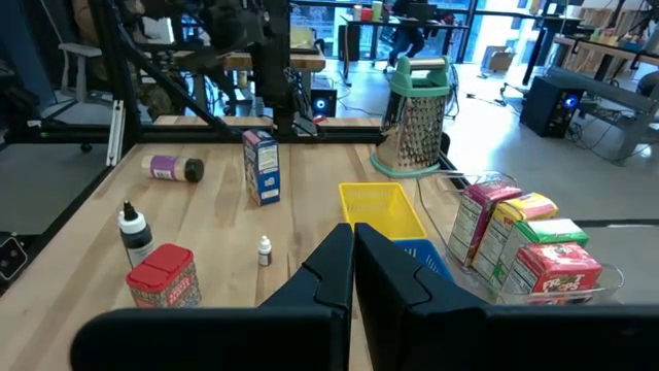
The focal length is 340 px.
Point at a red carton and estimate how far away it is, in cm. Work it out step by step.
Position in the image: (163, 283)
Opposite edges: (127, 275), (196, 275)
Apparent span = 196 - 127 = 69 px
Real span: about 7.4 cm
Distance = focal length * real span / apparent span = 340 * 7.4 / 69 = 36.5 cm
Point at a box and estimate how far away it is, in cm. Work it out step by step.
Position in the image: (259, 144)
Opposite edges: (259, 130), (264, 204)
Apparent span = sqrt((264 - 259)^2 + (204 - 130)^2) = 74 px
Real span: about 13.3 cm
Distance = focal length * real span / apparent span = 340 * 13.3 / 74 = 61.1 cm
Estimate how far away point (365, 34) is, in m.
4.122
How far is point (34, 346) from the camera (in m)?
0.363
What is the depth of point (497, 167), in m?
2.593
